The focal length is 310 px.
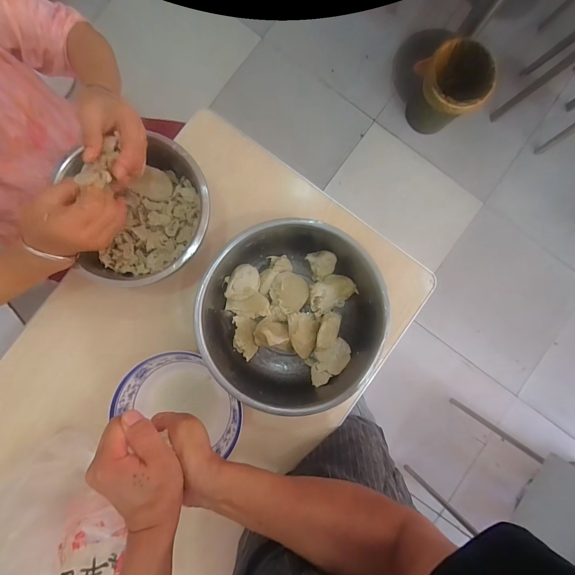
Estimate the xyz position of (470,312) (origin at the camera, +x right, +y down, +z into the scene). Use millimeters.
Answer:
(835, 116, 1405)

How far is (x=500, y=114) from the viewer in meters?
1.263

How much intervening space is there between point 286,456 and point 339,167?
3.800 ft

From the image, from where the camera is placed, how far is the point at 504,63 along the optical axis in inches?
51.90

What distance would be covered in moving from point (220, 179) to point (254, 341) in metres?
0.302

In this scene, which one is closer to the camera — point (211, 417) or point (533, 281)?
point (211, 417)

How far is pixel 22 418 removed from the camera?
20.93 inches

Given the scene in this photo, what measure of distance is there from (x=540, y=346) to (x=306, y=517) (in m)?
1.529

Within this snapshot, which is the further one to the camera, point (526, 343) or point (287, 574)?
point (526, 343)

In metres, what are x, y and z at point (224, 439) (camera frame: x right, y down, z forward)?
(-0.101, 0.243, 0.491)

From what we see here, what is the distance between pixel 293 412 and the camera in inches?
17.70

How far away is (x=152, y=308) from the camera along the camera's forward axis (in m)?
0.546

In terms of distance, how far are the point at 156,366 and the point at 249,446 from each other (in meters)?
0.217

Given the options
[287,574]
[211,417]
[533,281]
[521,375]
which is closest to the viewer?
[287,574]

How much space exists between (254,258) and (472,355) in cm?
136.6

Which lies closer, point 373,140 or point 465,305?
point 373,140

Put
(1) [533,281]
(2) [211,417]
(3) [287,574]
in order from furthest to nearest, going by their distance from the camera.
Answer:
(1) [533,281], (2) [211,417], (3) [287,574]

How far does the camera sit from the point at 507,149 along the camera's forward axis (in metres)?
1.278

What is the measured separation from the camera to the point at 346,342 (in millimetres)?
524

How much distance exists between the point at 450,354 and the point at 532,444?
1.686ft

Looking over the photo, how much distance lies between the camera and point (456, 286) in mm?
1447

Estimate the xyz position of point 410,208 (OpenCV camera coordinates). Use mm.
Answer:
(541, -346, 1350)

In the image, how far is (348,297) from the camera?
0.535m
